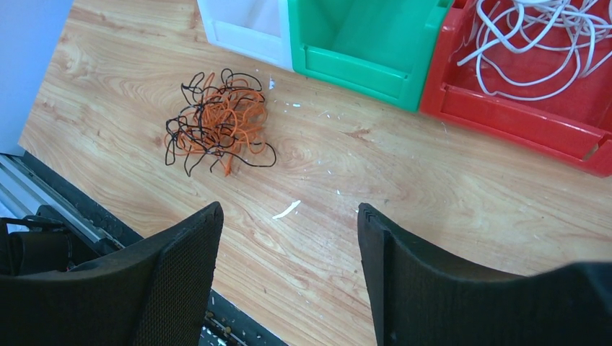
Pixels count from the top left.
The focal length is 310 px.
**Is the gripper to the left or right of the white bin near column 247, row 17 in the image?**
right

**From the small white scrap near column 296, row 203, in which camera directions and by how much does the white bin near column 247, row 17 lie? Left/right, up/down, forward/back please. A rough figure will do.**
left 2in, up 8in, forward 2in

